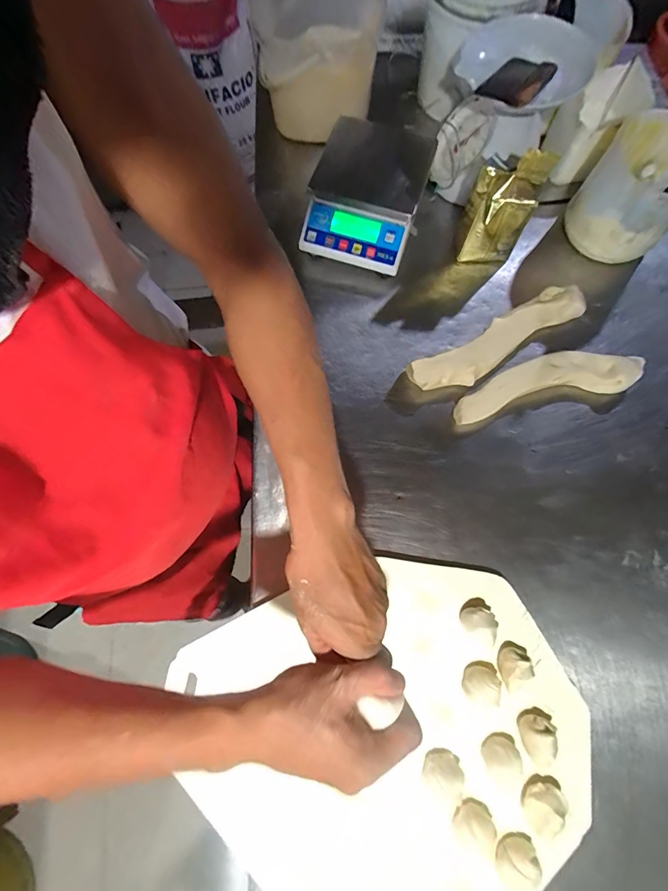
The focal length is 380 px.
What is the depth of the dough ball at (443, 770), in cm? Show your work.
Edges: (445, 748), (445, 799)
Physical size: about 6.0 cm
Size in the image = 799 - 748 = 51 px
Distance = focal length * physical size / size in the image = 380 * 6.0 / 51 = 44.7 cm
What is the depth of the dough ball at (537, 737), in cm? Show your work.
Edges: (531, 708), (548, 766)
Physical size: about 7.3 cm
Size in the image = sqrt((548 - 531)^2 + (766 - 708)^2) = 60 px
Distance = focal length * physical size / size in the image = 380 * 7.3 / 60 = 46.2 cm
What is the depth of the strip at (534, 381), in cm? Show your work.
Edges: (457, 402), (644, 362)
Physical size: about 30.0 cm
Size in the image = sqrt((644 - 457)^2 + (402 - 362)^2) = 191 px
Distance = focal length * physical size / size in the image = 380 * 30.0 / 191 = 59.7 cm
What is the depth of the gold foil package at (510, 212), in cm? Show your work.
Edges: (528, 150), (478, 263)
Physical size: about 19.6 cm
Size in the image = sqrt((528 - 478)^2 + (263 - 150)^2) = 124 px
Distance = focal length * physical size / size in the image = 380 * 19.6 / 124 = 60.1 cm
